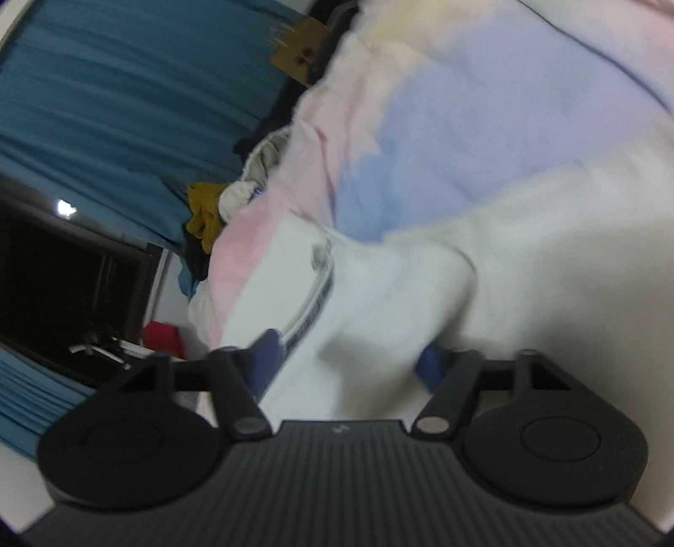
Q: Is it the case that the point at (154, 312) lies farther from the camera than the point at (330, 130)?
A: Yep
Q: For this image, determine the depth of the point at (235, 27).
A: 4.4 feet
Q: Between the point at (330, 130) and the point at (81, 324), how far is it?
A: 6.4 feet
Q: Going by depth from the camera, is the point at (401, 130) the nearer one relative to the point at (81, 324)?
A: Yep
